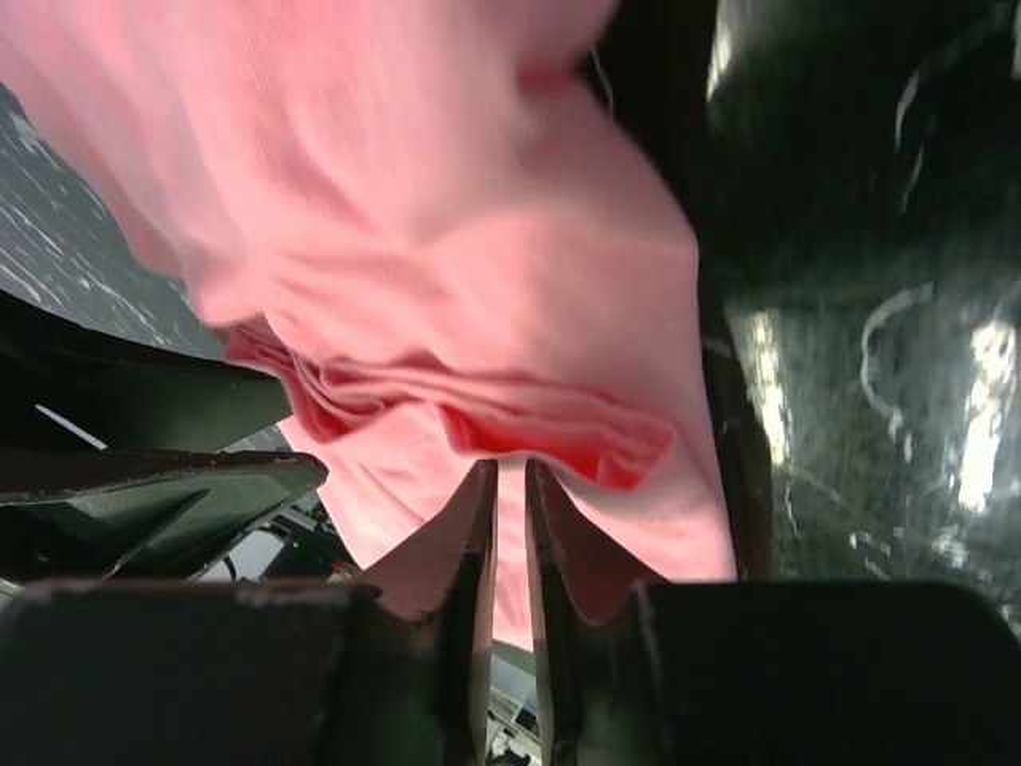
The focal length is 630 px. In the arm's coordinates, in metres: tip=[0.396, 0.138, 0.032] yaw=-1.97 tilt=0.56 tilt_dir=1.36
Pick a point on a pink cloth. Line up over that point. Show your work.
Pink cloth: at (385, 190)
Spot straight below the gripper: (530, 440)
Error right in the picture ≈ -0.020 m
Error up in the picture ≈ 0.073 m
Picture right, in the arm's axes = (cos(yaw), sin(yaw)) = (cos(-1.97), sin(-1.97)) = (-0.389, -0.921)
Picture up, in the arm's axes = (-sin(yaw), cos(yaw)) = (0.921, -0.389)
Move = error right * picture right + error up * picture up = -0.020 * (-0.389, -0.921) + 0.073 * (0.921, -0.389) = (0.075, -0.010) m
Goal = tip + move = (0.396, 0.138) + (0.075, -0.010) = (0.471, 0.128) m
Length of the move = sqrt(0.075^2 + (-0.010)^2) = 0.076 m
Lined up before moving (within 0.02 m)? 0.076 >= 0.02, so no
